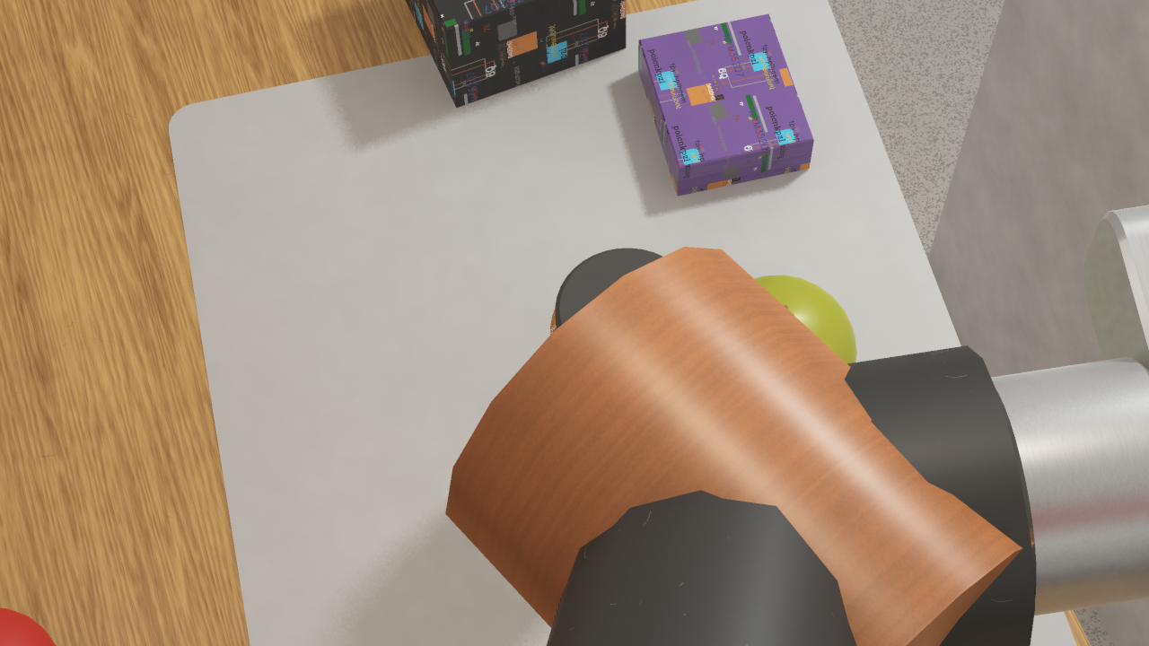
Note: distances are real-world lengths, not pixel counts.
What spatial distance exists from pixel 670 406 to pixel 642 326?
0.024 m

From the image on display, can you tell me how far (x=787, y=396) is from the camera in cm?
45.9

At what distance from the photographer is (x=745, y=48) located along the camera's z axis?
95.6 centimetres

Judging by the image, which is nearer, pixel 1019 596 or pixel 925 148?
pixel 1019 596

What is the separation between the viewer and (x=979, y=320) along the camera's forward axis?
6.055 feet

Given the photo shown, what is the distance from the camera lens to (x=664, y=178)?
3.123 feet

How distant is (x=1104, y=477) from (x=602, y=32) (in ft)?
1.840

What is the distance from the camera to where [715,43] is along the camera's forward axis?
3.144 ft

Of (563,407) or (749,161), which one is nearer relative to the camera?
(563,407)

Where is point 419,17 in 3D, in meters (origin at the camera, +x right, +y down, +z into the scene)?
(-0.084, -0.166, 0.983)

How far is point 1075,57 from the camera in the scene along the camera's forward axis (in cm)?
145.6

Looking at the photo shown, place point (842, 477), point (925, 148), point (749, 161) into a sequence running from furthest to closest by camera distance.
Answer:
point (925, 148)
point (749, 161)
point (842, 477)

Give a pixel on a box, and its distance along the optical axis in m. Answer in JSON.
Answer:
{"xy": [724, 104], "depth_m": 0.939}

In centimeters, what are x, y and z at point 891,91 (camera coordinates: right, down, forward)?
(36.6, -26.7, 208.5)

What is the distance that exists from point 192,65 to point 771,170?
1.060 ft

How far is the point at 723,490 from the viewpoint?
1.452 feet

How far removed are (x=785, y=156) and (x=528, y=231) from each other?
13.8cm

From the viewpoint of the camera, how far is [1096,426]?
464mm
